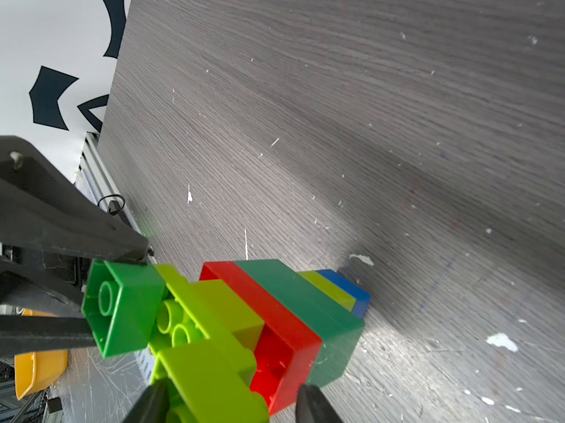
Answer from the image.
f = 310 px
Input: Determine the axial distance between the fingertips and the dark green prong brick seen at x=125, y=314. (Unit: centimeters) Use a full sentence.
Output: The fingertips would draw even with the dark green prong brick seen at x=125, y=314 after a forward move of 2.8 cm.
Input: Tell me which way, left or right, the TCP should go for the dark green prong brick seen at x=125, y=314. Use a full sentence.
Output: Compared with the jaws, the dark green prong brick seen at x=125, y=314 is off to the left.
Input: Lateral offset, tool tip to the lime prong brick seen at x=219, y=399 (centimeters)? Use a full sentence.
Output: Centering the tool tip on the lime prong brick seen at x=219, y=399 calls for a sideways translation of 0.6 cm left.
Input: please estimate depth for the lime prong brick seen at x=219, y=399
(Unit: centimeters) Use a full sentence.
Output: From where the picture was taken, the lime prong brick seen at x=219, y=399 is about 8.3 cm away.
